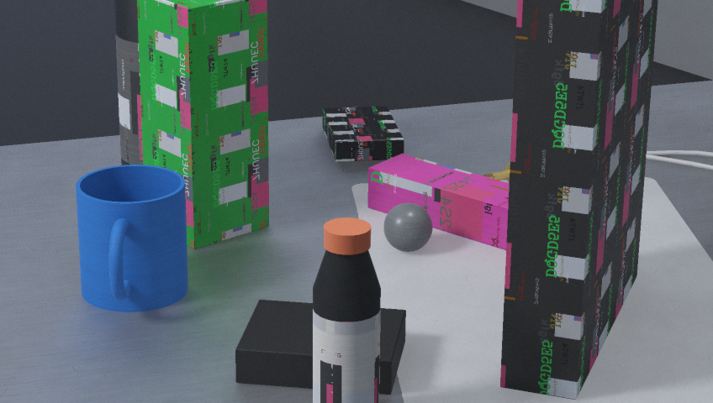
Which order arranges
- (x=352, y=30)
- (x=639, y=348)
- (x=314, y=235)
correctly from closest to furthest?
(x=639, y=348)
(x=314, y=235)
(x=352, y=30)

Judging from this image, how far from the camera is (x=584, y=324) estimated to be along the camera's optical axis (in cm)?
115.9

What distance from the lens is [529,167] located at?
111.8 cm

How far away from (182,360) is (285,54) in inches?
154.70

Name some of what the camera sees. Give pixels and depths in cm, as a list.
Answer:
- ball (408, 227): 137.7 cm
- box (361, 133): 161.0 cm

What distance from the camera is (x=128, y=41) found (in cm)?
143.0

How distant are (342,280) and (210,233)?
346 mm

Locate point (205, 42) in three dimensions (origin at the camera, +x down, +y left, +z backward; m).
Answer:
(-0.125, 0.118, -1.349)

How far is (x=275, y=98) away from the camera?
4.714 meters

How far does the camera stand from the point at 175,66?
136.0cm

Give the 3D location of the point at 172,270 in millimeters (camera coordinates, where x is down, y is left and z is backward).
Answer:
(52, 138, -1296)

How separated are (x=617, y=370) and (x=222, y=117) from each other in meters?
0.386

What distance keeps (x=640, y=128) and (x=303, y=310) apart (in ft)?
0.931

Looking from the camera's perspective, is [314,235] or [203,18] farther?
[314,235]

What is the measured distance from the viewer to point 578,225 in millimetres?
1121

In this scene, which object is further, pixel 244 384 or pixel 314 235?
pixel 314 235

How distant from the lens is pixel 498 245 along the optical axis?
140.8 centimetres

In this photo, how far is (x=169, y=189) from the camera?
132.8cm
